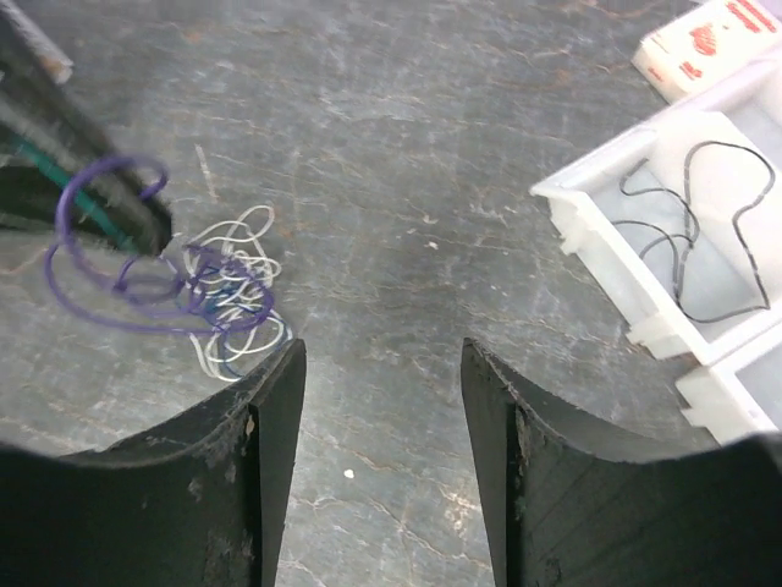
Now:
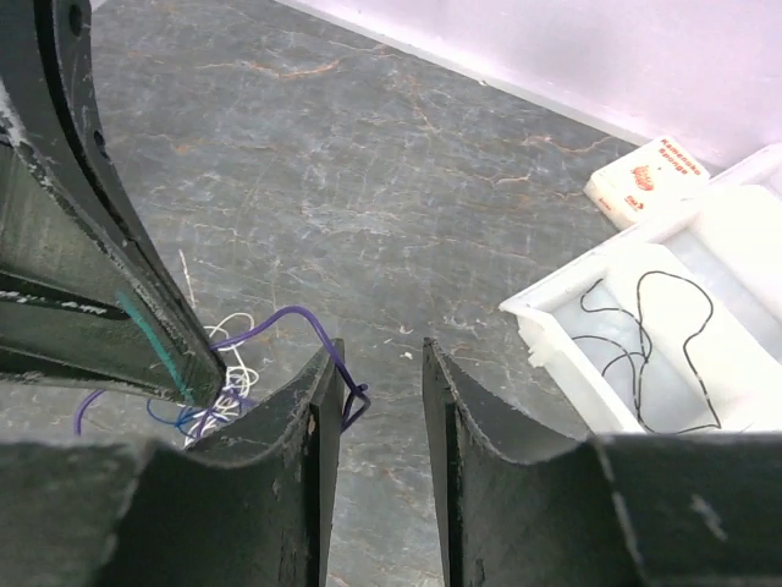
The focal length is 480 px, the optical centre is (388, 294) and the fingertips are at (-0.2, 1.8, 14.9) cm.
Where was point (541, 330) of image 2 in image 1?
[575, 211]
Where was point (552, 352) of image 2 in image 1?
[586, 235]
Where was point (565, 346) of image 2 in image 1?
[600, 227]
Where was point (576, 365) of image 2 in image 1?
[612, 247]
